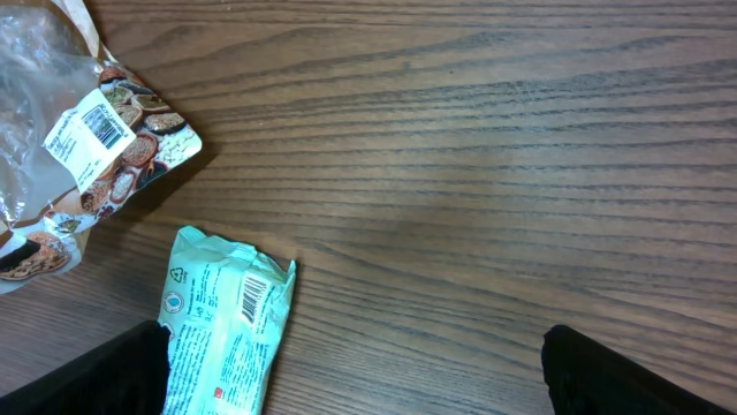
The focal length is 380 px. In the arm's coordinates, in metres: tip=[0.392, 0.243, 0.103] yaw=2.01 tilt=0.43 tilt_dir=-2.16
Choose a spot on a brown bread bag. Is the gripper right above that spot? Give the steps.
Brown bread bag: at (86, 150)
Where the gripper would land: (413, 258)
Error right in the picture: about -0.178 m
Error up in the picture: about 0.058 m
Picture right, in the arm's axes = (cos(yaw), sin(yaw)) = (cos(2.01), sin(2.01)) = (-0.425, 0.905)
Picture up, in the arm's axes = (-sin(yaw), cos(yaw)) = (-0.905, -0.425)
Move = error right * picture right + error up * picture up = -0.178 * (-0.425, 0.905) + 0.058 * (-0.905, -0.425) = (0.023, -0.186) m
Goal = tip + move = (0.392, 0.243) + (0.023, -0.186) = (0.415, 0.057) m
Distance to move = sqrt(0.023^2 + (-0.186)^2) = 0.187 m
Lined up (within 0.02 m)? 0.187 >= 0.02, so no
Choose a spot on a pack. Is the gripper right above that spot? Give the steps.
Pack: at (225, 337)
Where the gripper would land: (413, 258)
Error right in the picture: about -0.104 m
Error up in the picture: about -0.046 m
Picture right, in the arm's axes = (cos(yaw), sin(yaw)) = (cos(2.01), sin(2.01)) = (-0.425, 0.905)
Picture up, in the arm's axes = (-sin(yaw), cos(yaw)) = (-0.905, -0.425)
Move = error right * picture right + error up * picture up = -0.104 * (-0.425, 0.905) + (-0.046) * (-0.905, -0.425) = (0.086, -0.075) m
Goal = tip + move = (0.392, 0.243) + (0.086, -0.075) = (0.478, 0.168) m
Distance to move = sqrt(0.086^2 + (-0.075)^2) = 0.114 m
Lined up (within 0.02 m)? 0.114 >= 0.02, so no
